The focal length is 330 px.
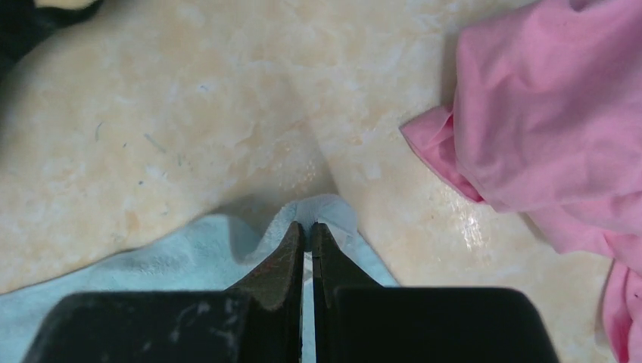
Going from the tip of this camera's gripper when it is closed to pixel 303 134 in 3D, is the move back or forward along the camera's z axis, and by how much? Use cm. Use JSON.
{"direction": "forward", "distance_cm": 11.2}

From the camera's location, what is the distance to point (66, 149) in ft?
0.962

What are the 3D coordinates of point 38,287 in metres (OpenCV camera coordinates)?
(-0.282, 0.104, 0.322)

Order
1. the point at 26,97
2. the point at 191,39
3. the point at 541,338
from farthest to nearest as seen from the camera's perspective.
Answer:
the point at 26,97, the point at 191,39, the point at 541,338

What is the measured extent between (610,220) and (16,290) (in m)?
0.503

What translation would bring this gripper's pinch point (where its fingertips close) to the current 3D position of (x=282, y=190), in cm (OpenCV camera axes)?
(-2.8, -1.5, 12.2)

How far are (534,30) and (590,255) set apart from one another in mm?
177

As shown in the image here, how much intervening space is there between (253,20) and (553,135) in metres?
0.217

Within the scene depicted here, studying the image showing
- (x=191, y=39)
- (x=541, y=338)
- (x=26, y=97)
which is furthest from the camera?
(x=26, y=97)

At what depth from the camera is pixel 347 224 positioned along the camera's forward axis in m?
0.242

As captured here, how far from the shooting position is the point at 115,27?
0.267 m

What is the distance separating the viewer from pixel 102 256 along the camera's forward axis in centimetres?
30.7

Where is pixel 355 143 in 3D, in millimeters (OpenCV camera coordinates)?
(27, -32, 257)

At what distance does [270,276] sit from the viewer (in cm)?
8.5

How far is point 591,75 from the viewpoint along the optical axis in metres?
0.172

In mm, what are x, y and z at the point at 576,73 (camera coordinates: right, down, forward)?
(141, -61, 179)

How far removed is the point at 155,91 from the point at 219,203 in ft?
0.352

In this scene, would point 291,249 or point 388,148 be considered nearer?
point 291,249

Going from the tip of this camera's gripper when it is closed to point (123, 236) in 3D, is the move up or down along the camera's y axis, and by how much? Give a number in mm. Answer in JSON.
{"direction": "down", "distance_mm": 28}

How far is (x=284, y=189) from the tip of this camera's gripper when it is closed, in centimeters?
12.6

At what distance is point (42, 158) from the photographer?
0.298 meters

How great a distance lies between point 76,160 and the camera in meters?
0.294

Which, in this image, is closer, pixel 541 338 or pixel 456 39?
pixel 541 338

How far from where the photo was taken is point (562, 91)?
0.592 feet

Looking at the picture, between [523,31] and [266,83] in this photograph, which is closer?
[523,31]

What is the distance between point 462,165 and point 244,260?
188mm

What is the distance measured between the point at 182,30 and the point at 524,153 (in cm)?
26.0
